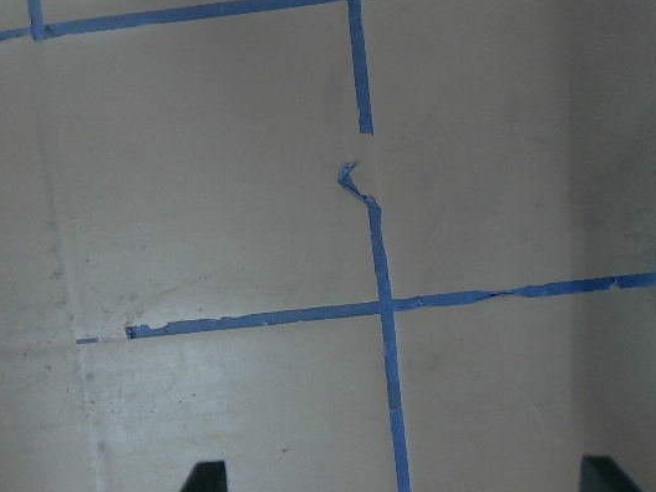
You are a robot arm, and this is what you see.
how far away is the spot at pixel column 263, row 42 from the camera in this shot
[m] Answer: 0.443 m
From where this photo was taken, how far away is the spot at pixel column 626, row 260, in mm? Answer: 434 mm
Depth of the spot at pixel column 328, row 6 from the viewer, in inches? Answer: 17.2 in
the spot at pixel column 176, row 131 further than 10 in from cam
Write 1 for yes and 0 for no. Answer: 1
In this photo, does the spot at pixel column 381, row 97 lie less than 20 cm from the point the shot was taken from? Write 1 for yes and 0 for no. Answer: 0
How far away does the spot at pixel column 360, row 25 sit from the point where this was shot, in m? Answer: 0.436 m
